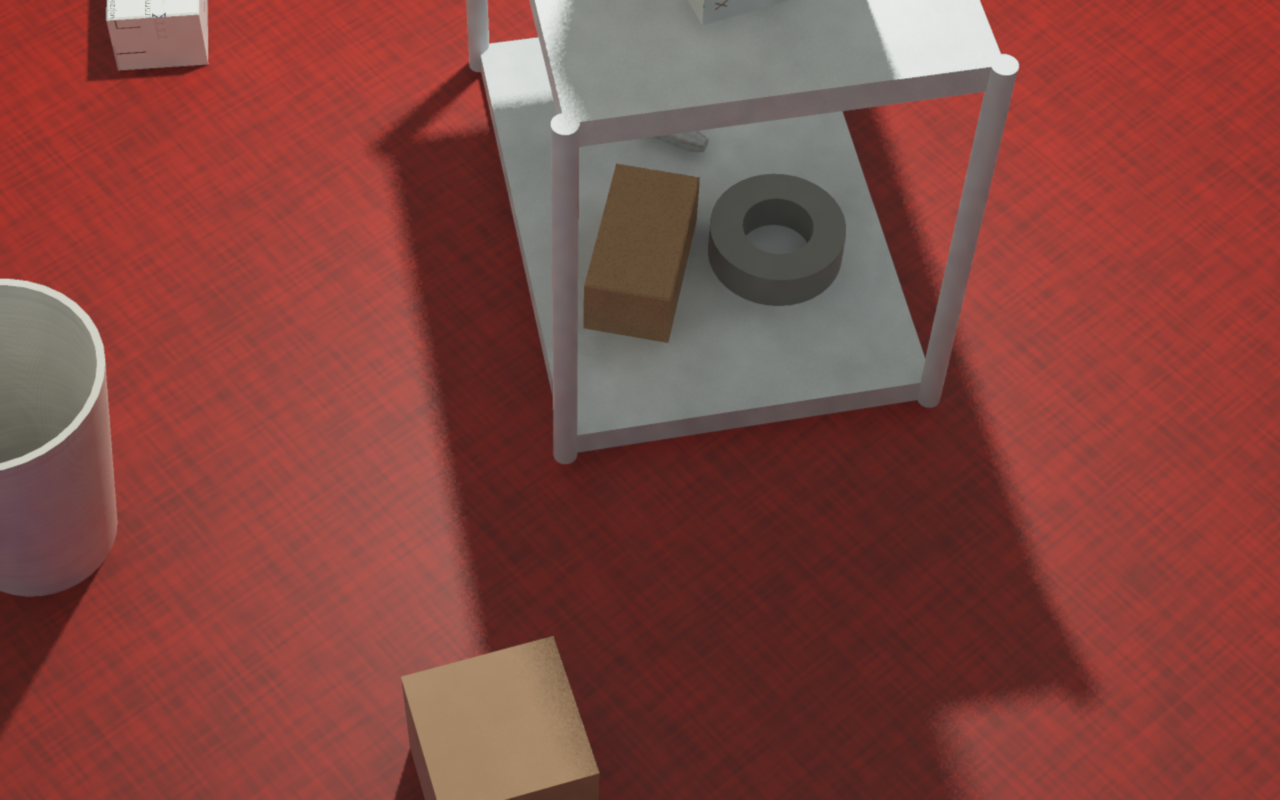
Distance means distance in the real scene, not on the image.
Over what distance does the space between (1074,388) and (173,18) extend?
0.457 m

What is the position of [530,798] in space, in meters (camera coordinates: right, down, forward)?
(-0.040, 0.147, 0.843)

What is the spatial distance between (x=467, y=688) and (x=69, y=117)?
1.305 feet

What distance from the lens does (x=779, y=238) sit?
104.9 cm

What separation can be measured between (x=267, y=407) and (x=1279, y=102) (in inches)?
20.24

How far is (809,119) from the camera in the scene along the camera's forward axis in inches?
42.94

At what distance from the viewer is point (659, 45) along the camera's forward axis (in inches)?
33.10

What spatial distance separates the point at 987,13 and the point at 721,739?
1.408ft

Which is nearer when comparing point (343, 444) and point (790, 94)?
point (790, 94)

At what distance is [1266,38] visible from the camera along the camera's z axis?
3.765ft

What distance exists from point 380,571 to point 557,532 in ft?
0.251

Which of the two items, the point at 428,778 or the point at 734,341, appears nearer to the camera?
the point at 428,778

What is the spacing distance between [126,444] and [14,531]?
107mm

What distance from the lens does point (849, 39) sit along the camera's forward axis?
845 millimetres

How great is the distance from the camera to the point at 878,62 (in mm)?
839

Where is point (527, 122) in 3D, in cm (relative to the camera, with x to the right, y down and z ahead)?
(-5.3, -13.2, 108.5)

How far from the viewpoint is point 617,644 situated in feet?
3.092

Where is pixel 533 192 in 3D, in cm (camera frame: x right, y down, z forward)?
(-4.9, -9.6, 106.1)

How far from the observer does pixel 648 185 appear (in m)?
1.023

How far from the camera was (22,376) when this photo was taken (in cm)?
93.5

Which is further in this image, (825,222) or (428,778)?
(825,222)
